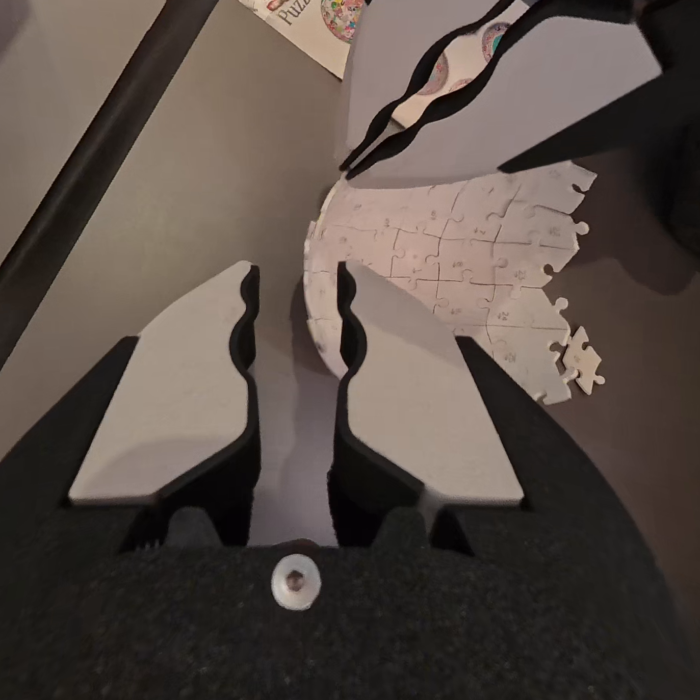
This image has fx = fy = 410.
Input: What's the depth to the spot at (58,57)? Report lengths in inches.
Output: Around 7.0 inches.
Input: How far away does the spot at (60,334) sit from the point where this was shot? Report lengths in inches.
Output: Its depth is about 7.1 inches.
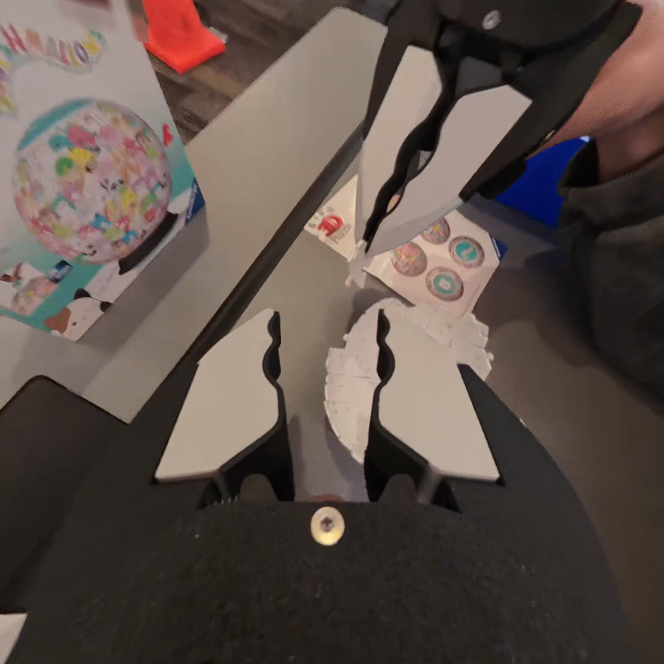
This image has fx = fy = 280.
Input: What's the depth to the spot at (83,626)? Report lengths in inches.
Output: Around 1.5 inches.
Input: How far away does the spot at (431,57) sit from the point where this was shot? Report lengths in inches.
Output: Its depth is about 5.0 inches.
